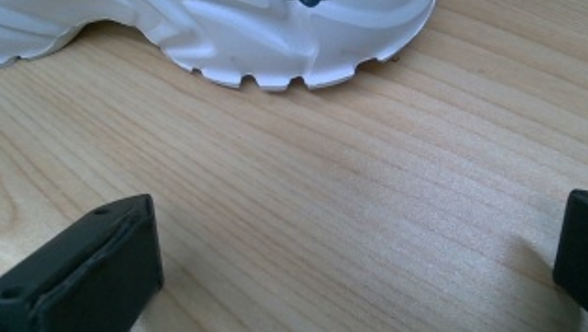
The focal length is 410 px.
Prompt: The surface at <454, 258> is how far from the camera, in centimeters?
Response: The depth is 9.5 cm.

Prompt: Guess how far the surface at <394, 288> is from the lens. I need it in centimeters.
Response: I'd say 9.3 cm.

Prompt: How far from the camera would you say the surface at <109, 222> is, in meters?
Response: The depth is 0.072 m.

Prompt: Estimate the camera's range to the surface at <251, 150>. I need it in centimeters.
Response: About 11.3 cm.

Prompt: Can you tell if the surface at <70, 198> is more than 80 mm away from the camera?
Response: yes

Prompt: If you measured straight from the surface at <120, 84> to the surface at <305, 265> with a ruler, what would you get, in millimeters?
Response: ~79 mm

